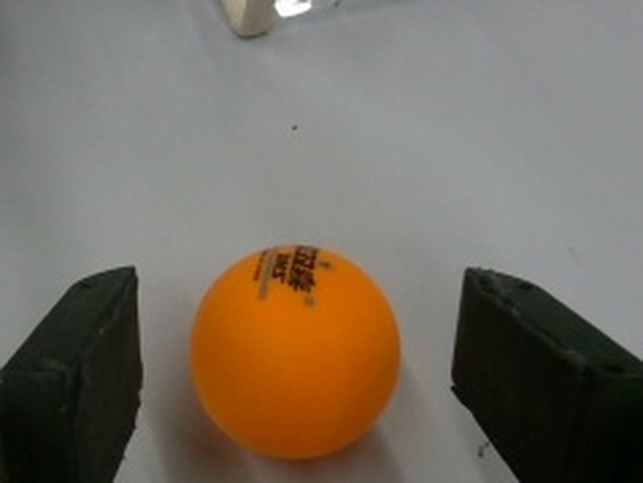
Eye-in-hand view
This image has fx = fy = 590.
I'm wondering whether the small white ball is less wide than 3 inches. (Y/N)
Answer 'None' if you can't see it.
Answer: None
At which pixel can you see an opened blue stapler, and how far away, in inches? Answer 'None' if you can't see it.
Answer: None
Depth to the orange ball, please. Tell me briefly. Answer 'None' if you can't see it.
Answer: 4 inches, roughly.
